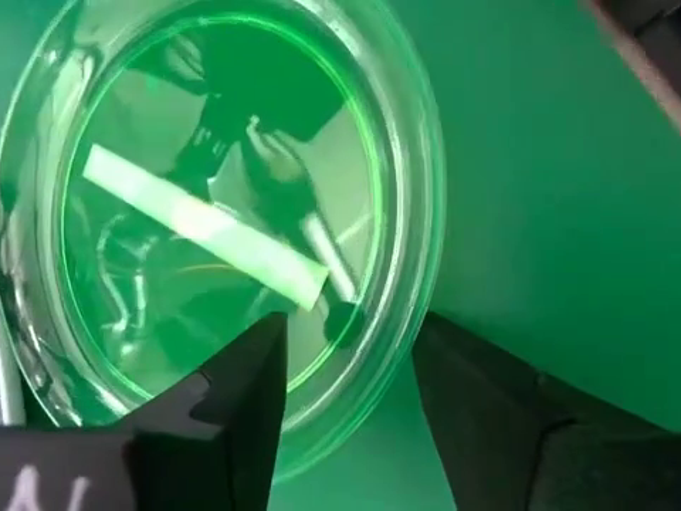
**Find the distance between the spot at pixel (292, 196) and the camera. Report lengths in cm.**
The spot at pixel (292, 196) appears at a camera distance of 11.8 centimeters.

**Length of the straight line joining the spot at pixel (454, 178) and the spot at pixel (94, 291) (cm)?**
The distance separating the spot at pixel (454, 178) and the spot at pixel (94, 291) is roughly 12.0 centimeters.

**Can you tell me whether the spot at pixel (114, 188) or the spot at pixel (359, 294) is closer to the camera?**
Between the spot at pixel (114, 188) and the spot at pixel (359, 294), the lens is nearest to the spot at pixel (359, 294).

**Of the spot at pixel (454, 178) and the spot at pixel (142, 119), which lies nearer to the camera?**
The spot at pixel (454, 178) and the spot at pixel (142, 119) differ in depth, and the closer of them is the spot at pixel (454, 178).

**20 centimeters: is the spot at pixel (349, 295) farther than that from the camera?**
no

